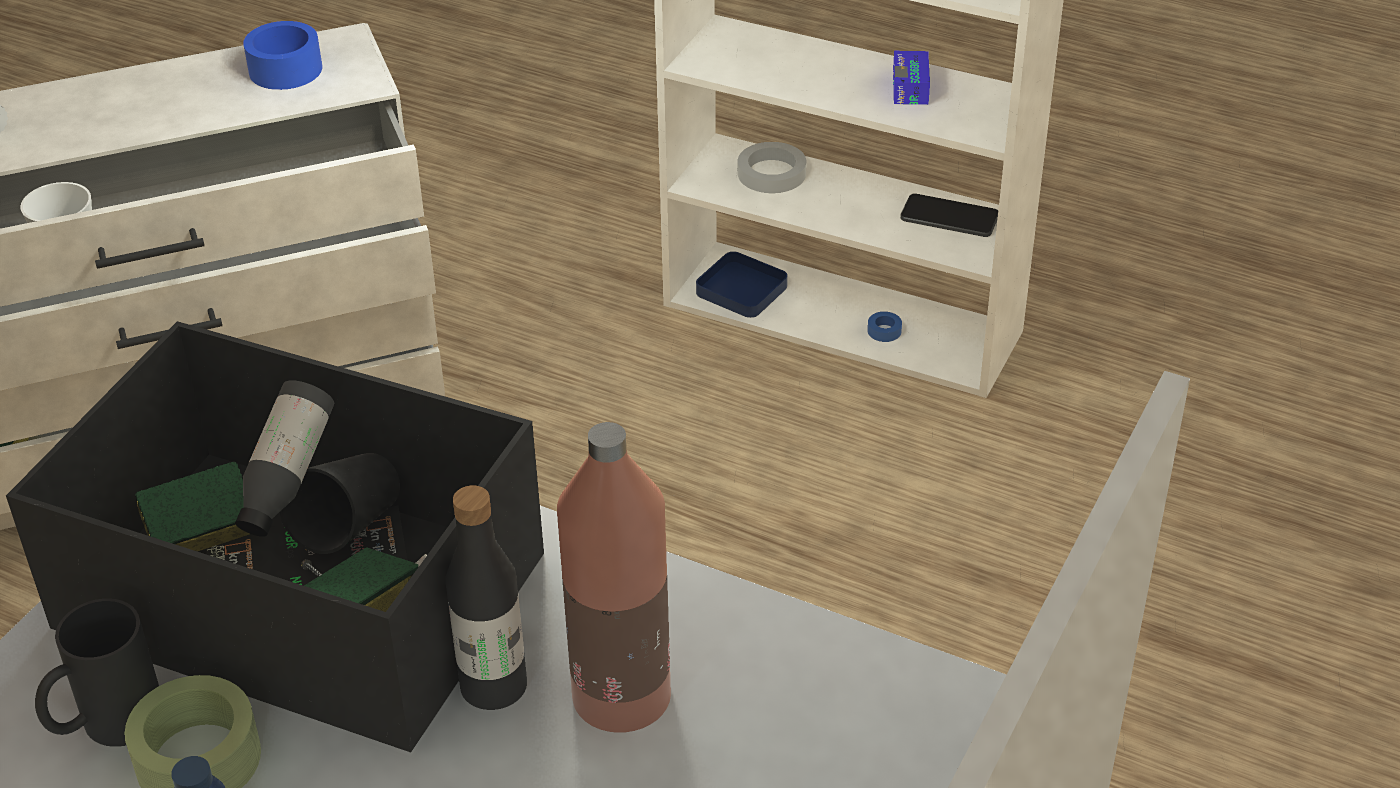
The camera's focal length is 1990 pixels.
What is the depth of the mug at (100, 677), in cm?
173.2
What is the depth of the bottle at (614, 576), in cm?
164.6
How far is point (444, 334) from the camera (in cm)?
325.1
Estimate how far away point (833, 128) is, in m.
3.696
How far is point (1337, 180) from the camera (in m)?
3.551
